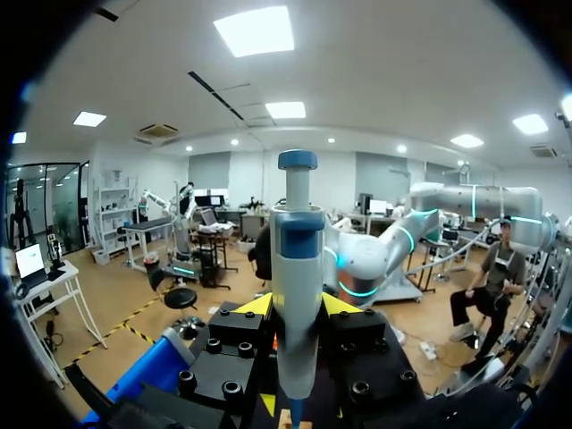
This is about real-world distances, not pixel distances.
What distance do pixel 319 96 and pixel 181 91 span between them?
1.902m

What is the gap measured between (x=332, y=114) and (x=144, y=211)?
3.419 meters

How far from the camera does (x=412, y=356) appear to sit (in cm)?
106.7

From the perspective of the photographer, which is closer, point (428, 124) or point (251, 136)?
point (428, 124)

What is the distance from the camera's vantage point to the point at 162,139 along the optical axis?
3.338 meters

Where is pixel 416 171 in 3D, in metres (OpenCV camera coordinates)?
(3.831, -1.662, 4.939)

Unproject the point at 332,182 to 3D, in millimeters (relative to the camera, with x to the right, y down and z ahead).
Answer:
(1027, -1148, 5162)

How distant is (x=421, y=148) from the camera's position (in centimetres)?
366.9

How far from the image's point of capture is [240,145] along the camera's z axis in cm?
454.0

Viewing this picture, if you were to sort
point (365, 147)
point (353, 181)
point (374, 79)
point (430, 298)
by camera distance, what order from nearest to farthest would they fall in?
point (374, 79), point (430, 298), point (365, 147), point (353, 181)

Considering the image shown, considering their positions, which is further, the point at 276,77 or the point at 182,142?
the point at 182,142

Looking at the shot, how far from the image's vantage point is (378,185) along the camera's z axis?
510.8cm

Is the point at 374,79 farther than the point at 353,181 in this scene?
No

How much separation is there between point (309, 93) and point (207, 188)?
439.3 centimetres

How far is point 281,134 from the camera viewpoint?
12.323 ft

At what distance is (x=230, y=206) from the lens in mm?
5421

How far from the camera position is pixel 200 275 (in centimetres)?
235.0

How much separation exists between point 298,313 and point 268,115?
351.1 centimetres

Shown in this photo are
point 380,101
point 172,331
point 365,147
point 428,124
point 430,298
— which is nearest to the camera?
point 172,331

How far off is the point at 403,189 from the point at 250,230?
4.532 metres

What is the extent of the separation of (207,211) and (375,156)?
4706 mm

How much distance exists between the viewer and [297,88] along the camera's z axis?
203.3 cm

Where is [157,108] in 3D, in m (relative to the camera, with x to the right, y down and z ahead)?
(-2.102, -1.764, 1.919)
